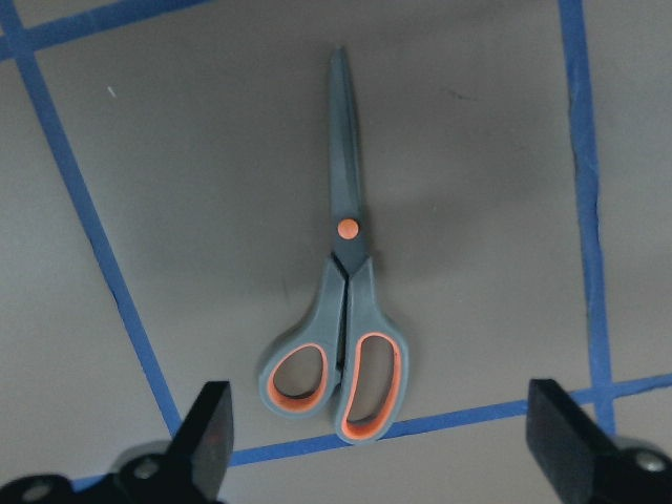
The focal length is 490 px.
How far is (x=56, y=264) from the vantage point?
25.7 cm

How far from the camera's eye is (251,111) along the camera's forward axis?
0.231m

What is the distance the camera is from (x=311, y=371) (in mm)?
270

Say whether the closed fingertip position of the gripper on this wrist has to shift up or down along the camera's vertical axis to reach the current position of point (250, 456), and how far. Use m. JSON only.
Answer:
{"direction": "down", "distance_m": 0.062}

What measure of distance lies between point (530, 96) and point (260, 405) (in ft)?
0.703

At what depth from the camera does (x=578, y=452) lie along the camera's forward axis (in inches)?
4.57

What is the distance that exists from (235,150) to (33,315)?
147mm

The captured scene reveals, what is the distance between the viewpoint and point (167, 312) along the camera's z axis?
0.863 feet

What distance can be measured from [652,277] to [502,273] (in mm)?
76

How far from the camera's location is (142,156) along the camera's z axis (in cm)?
23.9

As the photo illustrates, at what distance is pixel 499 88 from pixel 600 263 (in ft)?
0.333

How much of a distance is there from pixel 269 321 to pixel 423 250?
0.297 ft

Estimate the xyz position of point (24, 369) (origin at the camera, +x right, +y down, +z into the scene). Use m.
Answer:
(-0.179, 0.067, 0.275)

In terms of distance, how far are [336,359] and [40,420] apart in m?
0.180

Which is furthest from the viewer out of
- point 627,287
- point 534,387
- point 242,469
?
point 242,469

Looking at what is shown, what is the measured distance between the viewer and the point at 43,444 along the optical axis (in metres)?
0.288

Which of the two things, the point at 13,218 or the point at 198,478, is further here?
the point at 13,218

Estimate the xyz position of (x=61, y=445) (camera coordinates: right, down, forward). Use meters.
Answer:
(-0.166, 0.116, 0.288)

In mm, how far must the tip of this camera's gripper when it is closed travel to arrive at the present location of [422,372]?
111

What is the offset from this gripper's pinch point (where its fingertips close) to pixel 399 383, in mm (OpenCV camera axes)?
(20, 14, 104)

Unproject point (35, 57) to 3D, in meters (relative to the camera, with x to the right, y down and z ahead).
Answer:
(-0.144, -0.091, 0.227)

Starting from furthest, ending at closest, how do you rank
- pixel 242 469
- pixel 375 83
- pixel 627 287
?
1. pixel 242 469
2. pixel 627 287
3. pixel 375 83

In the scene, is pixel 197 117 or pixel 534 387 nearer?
pixel 534 387

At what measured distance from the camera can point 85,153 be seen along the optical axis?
0.784 ft

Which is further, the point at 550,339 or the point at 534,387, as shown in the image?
the point at 550,339

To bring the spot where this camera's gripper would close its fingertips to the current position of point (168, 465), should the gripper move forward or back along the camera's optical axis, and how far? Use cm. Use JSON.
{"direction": "back", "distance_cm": 5.5}

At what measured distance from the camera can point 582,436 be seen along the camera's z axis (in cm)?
11.5
